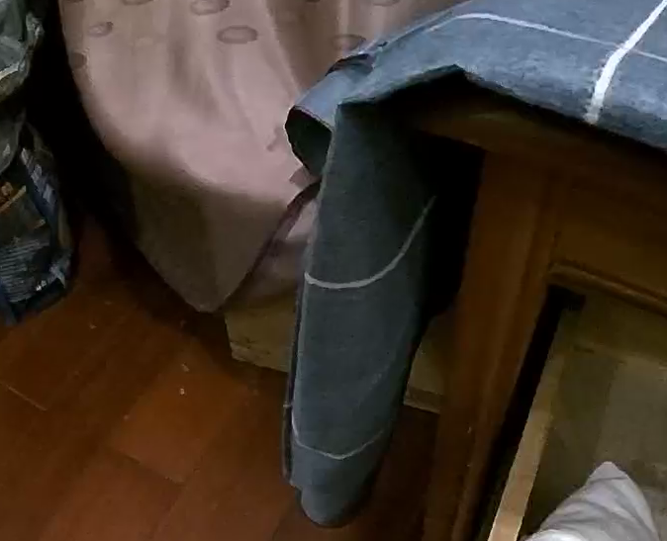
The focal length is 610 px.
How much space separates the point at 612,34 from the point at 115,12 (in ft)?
1.835

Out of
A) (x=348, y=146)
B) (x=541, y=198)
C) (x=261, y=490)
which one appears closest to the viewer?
(x=348, y=146)

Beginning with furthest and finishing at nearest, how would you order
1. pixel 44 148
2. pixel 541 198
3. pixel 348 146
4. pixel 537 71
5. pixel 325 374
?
pixel 44 148, pixel 325 374, pixel 541 198, pixel 348 146, pixel 537 71

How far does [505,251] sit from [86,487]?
1.898 ft

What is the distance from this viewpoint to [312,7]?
1.740 ft

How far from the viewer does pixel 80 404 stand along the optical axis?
0.703m

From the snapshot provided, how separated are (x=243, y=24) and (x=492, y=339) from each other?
0.446 metres

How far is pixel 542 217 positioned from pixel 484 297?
0.047m

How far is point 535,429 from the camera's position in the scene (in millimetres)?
241

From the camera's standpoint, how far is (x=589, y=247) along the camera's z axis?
19.7 centimetres

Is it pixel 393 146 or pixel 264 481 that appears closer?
pixel 393 146

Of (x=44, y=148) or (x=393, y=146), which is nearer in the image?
(x=393, y=146)

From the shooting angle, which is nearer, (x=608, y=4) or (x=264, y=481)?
(x=608, y=4)

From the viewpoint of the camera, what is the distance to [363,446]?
30.2 centimetres

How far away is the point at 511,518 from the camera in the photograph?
21.2 centimetres

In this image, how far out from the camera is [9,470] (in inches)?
25.33

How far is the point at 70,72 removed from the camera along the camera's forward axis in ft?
2.010

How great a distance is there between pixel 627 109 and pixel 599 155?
3.4 cm

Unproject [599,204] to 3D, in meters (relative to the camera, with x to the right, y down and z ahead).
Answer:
(0.083, -0.025, 0.184)

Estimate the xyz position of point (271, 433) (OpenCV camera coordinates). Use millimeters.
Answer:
(-70, 173, 649)

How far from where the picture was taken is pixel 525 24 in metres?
0.143

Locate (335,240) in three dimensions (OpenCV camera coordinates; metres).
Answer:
(0.001, -0.009, 0.184)

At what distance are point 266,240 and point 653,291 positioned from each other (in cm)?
40.9
